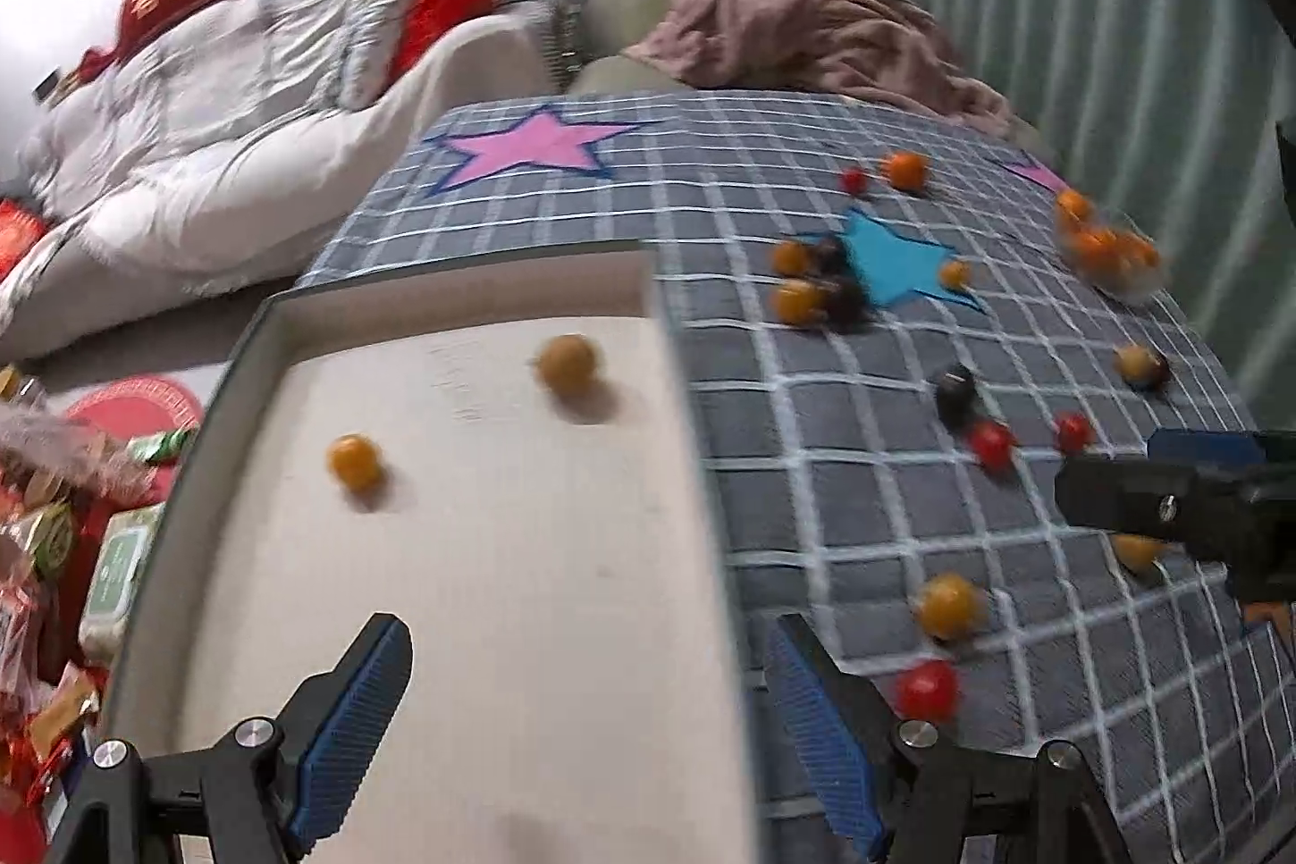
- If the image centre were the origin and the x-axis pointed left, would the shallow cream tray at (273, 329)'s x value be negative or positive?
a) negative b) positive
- b
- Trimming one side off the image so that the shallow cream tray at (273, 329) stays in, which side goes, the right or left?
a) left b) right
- b
